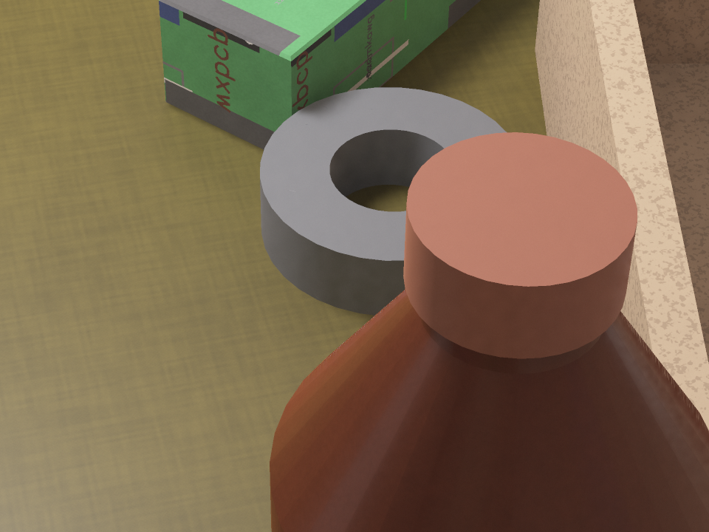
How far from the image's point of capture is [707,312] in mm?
473

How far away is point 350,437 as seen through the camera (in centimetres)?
26.6

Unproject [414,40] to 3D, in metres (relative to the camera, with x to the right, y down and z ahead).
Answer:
(0.017, -0.064, 0.545)

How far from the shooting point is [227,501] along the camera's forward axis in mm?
431

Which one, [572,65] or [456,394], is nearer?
[456,394]

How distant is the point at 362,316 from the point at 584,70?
0.082 meters

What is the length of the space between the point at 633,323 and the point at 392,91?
145 millimetres

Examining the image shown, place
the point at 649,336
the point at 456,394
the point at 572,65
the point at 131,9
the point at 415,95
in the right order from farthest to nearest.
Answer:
the point at 131,9 > the point at 415,95 > the point at 572,65 > the point at 649,336 > the point at 456,394

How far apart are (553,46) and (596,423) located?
268 millimetres

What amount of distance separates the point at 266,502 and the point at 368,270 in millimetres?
66

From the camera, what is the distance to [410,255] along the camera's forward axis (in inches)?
9.81

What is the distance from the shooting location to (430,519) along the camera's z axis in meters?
0.258

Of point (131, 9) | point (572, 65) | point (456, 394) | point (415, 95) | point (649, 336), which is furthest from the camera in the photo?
point (131, 9)

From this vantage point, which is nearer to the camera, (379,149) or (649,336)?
(649,336)

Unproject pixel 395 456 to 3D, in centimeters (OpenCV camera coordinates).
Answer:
(0.6, 2.6, 26.0)

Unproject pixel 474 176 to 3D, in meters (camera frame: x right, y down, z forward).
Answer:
(0.016, -0.012, 0.253)

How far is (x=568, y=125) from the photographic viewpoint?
0.482 m

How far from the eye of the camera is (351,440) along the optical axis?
0.873 ft

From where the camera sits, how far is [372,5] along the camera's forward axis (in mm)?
515

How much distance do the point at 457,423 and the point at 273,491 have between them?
3.8 centimetres

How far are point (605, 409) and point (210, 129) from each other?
0.934 feet

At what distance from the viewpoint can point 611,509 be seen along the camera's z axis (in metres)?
0.259
